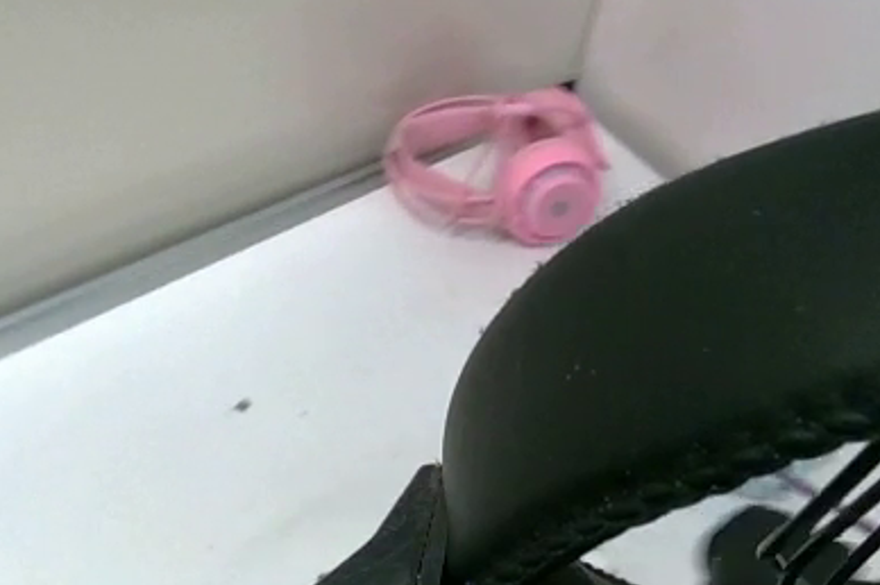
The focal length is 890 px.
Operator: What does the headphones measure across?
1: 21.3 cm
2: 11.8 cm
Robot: 1
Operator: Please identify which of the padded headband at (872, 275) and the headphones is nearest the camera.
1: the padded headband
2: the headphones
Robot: 1
